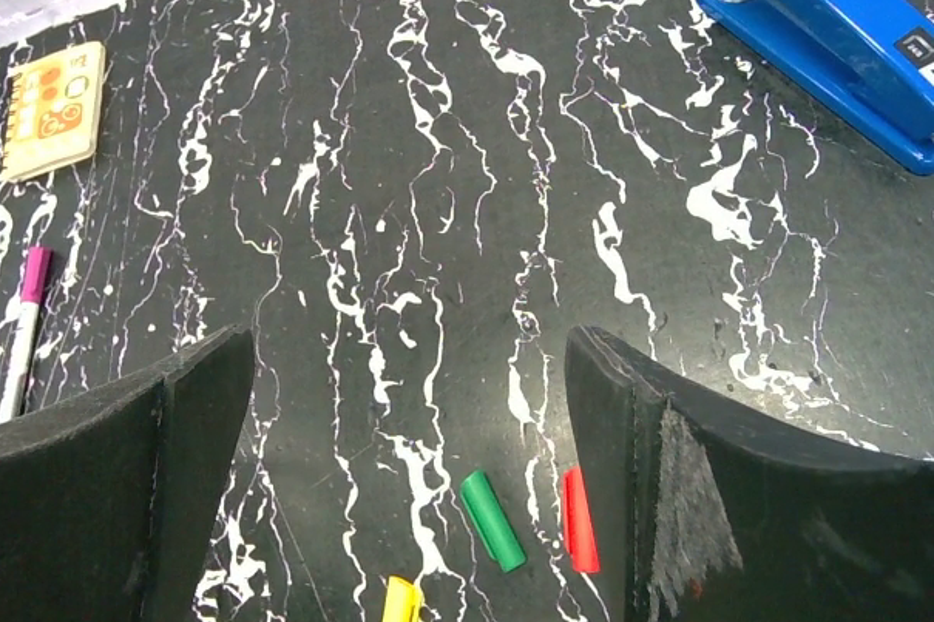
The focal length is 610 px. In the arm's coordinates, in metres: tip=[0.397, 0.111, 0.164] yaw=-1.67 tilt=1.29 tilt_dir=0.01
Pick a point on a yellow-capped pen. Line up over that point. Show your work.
Yellow-capped pen: pixel (403, 601)
Where the gripper would land: (526, 420)
Gap right in the picture ≈ -0.057 m
Gap up in the picture ≈ -0.075 m
Picture right, in the arm's axes = (cos(yaw), sin(yaw)) = (cos(-1.67), sin(-1.67)) = (-0.099, -0.995)
Picture up, in the arm's axes = (-sin(yaw), cos(yaw)) = (0.995, -0.099)
Move = gap right × picture right + gap up × picture up = -0.057 × (-0.099, -0.995) + (-0.075) × (0.995, -0.099) = (-0.069, 0.064) m
Goal = tip + move = (0.397, 0.111) + (-0.069, 0.064) = (0.328, 0.175) m
Distance to move = √((-0.069)² + 0.064²) = 0.094 m
Lined up before moving (within 0.02 m)? 0.094 ≥ 0.02, so no
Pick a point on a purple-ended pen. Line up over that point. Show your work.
Purple-ended pen: pixel (36, 266)
Where the gripper would land: (526, 420)
Gap right in the picture ≈ -0.318 m
Gap up in the picture ≈ 0.114 m
Picture right, in the arm's axes = (cos(yaw), sin(yaw)) = (cos(-1.67), sin(-1.67)) = (-0.099, -0.995)
Picture up, in the arm's axes = (-sin(yaw), cos(yaw)) = (0.995, -0.099)
Move = gap right × picture right + gap up × picture up = -0.318 × (-0.099, -0.995) + 0.114 × (0.995, -0.099) = (0.145, 0.305) m
Goal = tip + move = (0.397, 0.111) + (0.145, 0.305) = (0.542, 0.416) m
Distance to move = √(0.145² + 0.305²) = 0.338 m
Lined up before moving (within 0.02 m)? 0.338 ≥ 0.02, so no
